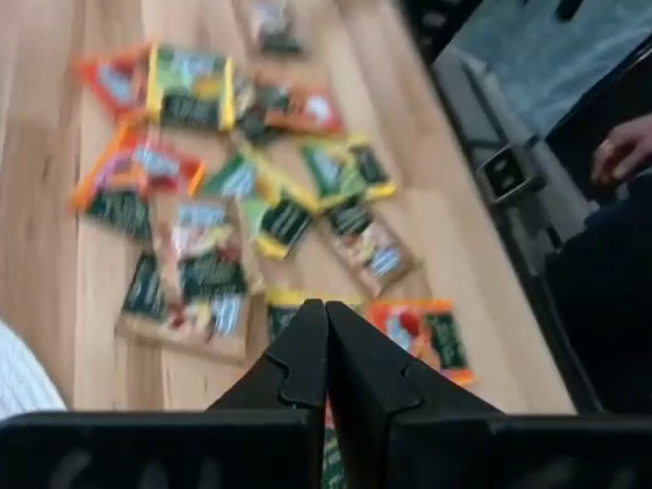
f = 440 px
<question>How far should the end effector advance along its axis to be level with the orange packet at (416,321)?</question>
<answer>about 7.5 inches</answer>
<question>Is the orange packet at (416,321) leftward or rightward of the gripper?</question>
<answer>right</answer>
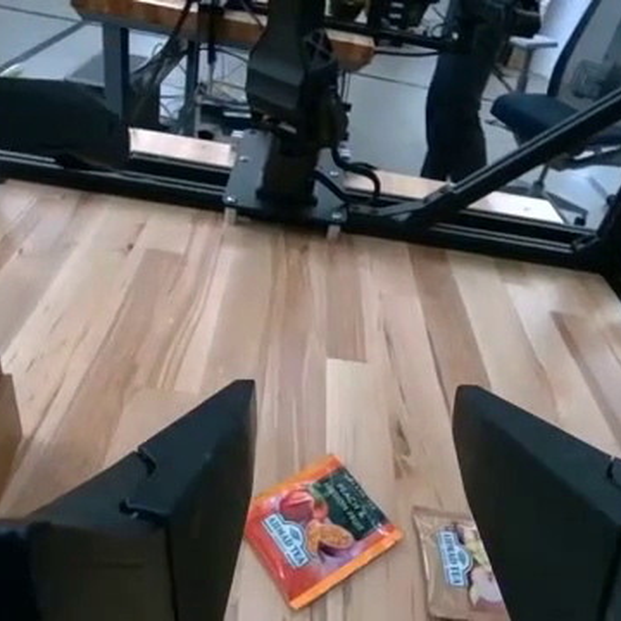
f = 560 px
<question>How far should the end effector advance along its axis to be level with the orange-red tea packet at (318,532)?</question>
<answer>about 5.9 inches</answer>
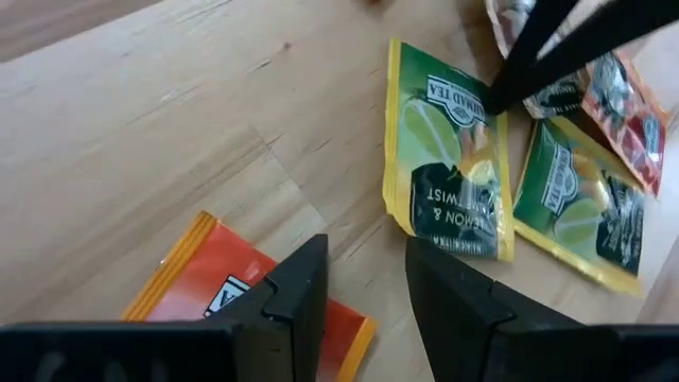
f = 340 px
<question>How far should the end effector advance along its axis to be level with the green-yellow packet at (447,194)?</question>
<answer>about 1.0 inches</answer>
